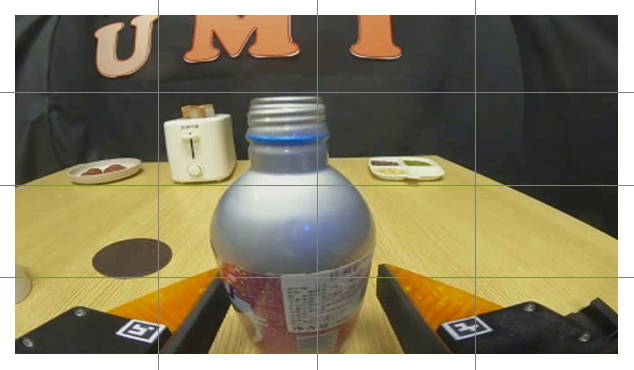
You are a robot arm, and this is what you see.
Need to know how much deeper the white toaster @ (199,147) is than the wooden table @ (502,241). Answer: 26.8 cm.
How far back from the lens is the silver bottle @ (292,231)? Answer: 9.9 cm.
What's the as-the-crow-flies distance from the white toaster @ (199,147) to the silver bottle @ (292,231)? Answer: 53.2 cm.
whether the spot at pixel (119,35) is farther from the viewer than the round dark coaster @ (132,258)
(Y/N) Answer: Y.
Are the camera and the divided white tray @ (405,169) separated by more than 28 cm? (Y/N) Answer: Y.
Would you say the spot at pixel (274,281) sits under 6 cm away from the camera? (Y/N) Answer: N.
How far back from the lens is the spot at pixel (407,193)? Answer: 48.9 cm.
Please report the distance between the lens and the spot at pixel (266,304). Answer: 11.2 cm.
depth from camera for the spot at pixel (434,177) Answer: 54.6 cm.
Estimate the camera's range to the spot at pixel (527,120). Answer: 73.7 cm.
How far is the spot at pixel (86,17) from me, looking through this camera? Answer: 66.9 cm.
